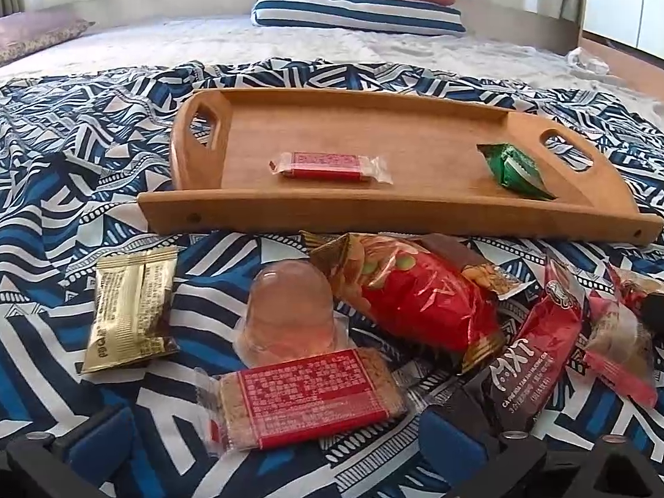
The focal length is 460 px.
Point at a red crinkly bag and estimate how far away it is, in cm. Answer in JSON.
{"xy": [423, 298], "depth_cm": 16.8}
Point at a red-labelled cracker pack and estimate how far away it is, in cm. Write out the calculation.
Pixel: (307, 399)
Opposite edges: (213, 419), (395, 380)
Apparent span = √((395 - 213)² + (419 - 380)²) = 186 px
Real span ≈ 6.9 cm
Depth = focal length · real span / apparent span = 460 · 6.9 / 186 = 17.1 cm
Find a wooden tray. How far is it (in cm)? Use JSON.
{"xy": [221, 212], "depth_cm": 25.4}
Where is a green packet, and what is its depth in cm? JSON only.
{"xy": [515, 170], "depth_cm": 30.2}
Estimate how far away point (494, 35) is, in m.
1.477
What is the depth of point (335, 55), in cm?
78.5
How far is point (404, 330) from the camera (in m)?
0.175
